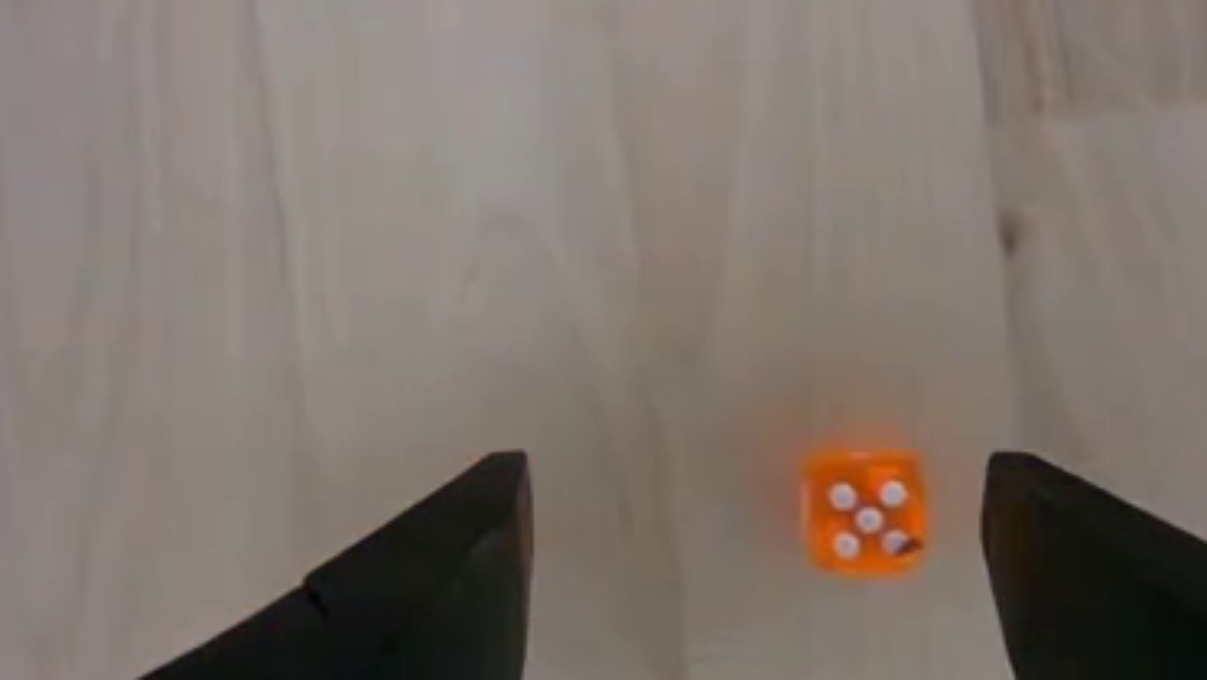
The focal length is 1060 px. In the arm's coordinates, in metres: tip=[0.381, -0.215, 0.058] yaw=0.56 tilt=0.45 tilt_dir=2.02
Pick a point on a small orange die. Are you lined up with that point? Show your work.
Small orange die: at (860, 486)
Spot straight below the gripper: (710, 484)
Offset right in the image ≈ 0.018 m
Offset up in the image ≈ 0.001 m
Image right, in the arm's axes = (cos(yaw), sin(yaw)) = (cos(0.56), sin(0.56)) = (0.847, 0.531)
Image up, in the arm's axes = (-sin(yaw), cos(yaw)) = (-0.531, 0.847)
Move = offset right * image right + offset up * image up = 0.018 * (0.847, 0.531) + 0.001 * (-0.531, 0.847) = (0.015, 0.010) m
Goal = tip + move = (0.381, -0.215) + (0.015, 0.010) = (0.396, -0.205) m
Distance to move = sqrt(0.015^2 + 0.010^2) = 0.018 m
Lined up (within 0.02 m)? 0.018 < 0.02, so yes
